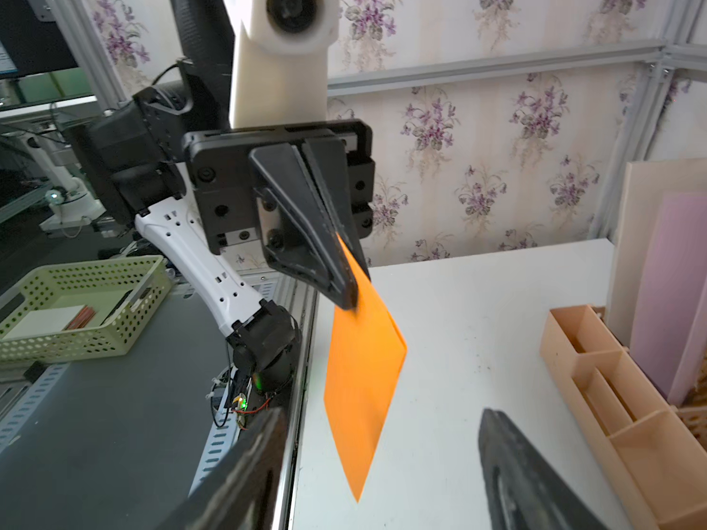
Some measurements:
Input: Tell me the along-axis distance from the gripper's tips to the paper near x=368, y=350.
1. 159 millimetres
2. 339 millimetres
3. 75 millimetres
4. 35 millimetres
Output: 4
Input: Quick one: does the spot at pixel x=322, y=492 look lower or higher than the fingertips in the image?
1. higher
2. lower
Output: 2
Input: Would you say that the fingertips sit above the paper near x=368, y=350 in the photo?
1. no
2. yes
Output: 1
